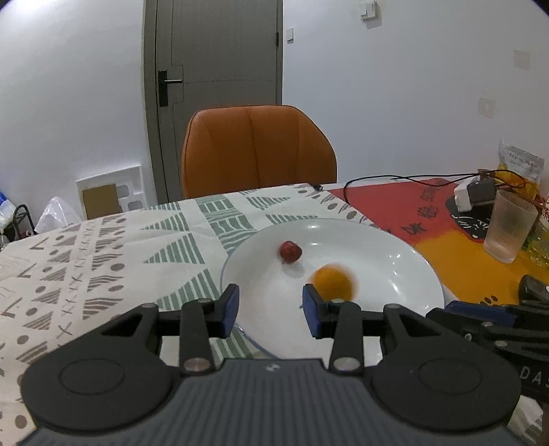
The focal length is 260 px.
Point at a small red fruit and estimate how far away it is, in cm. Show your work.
Location: (290, 253)
Edge pixels: (281, 244), (296, 260)
Size in pixels = sqrt((296 - 281)^2 + (260 - 244)^2) = 22 px
Actual size ≈ 2.4 cm
Distance from the camera = focal length * actual size / size in pixels = 260 * 2.4 / 22 = 28.4 cm
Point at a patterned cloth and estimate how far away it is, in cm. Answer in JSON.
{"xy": [65, 281], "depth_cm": 24.1}
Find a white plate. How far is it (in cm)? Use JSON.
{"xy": [389, 270], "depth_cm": 25.3}
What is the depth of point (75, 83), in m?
0.979
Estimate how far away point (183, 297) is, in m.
0.238
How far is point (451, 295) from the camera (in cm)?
21.6
